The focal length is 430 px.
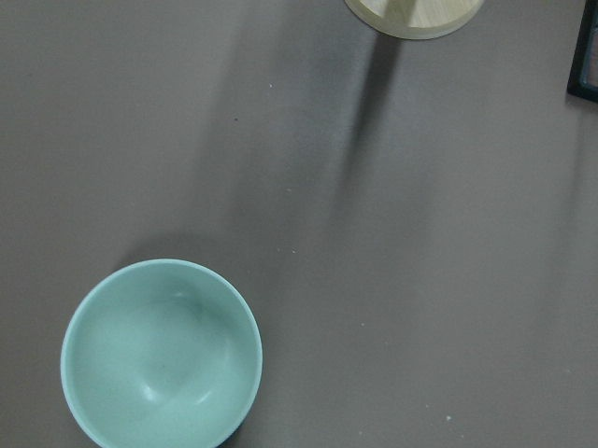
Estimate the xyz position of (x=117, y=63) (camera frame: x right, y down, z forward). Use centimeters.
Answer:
(-16.3, -14.2, 38.5)

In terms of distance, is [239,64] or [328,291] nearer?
[328,291]

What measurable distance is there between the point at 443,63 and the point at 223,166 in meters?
0.224

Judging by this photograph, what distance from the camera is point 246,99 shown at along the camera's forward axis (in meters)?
0.386

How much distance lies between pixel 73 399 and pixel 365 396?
216 mm

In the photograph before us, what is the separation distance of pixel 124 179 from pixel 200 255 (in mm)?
92

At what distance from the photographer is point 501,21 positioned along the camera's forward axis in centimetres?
41.2

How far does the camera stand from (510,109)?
398 mm

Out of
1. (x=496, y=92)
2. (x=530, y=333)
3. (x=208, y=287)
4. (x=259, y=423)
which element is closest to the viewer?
(x=208, y=287)

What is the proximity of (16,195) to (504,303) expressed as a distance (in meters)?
0.423

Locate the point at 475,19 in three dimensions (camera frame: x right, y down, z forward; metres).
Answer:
(0.167, -0.194, 0.411)

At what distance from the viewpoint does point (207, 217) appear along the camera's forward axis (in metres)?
0.368

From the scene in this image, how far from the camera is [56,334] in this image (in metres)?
0.346

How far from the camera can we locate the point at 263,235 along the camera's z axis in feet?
1.207

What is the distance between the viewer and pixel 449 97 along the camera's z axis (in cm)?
39.7

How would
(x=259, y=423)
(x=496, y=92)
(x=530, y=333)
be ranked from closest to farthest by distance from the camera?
(x=259, y=423), (x=530, y=333), (x=496, y=92)

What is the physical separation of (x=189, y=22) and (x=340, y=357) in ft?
1.069

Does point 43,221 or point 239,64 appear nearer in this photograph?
point 43,221

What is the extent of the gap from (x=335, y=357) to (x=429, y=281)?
102mm

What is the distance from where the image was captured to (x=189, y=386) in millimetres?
342

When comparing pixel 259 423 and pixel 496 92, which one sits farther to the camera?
pixel 496 92

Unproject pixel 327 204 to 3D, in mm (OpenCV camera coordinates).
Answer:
(24, -15, 375)

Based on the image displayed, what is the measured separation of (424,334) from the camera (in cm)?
36.2
